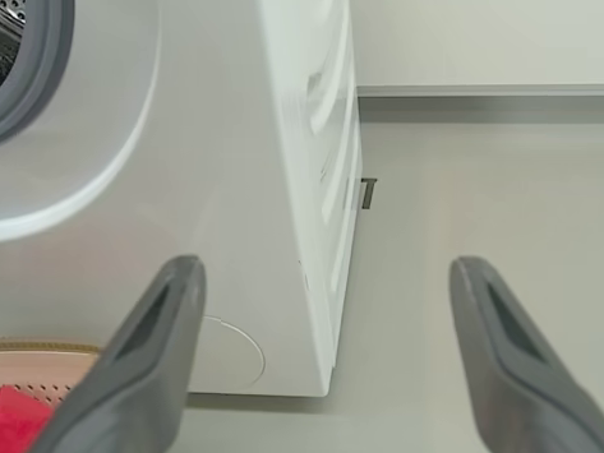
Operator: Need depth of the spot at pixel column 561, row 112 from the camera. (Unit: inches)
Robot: ~42.8 inches
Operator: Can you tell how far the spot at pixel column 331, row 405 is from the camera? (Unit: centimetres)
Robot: ~63.0 centimetres
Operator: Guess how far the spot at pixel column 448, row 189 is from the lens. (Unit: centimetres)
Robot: ~93.1 centimetres
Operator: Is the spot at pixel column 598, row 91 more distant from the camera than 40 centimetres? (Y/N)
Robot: Y
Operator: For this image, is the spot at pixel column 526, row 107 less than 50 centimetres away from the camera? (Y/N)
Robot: N
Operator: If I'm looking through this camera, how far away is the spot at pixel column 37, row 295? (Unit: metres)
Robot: ~0.556 metres
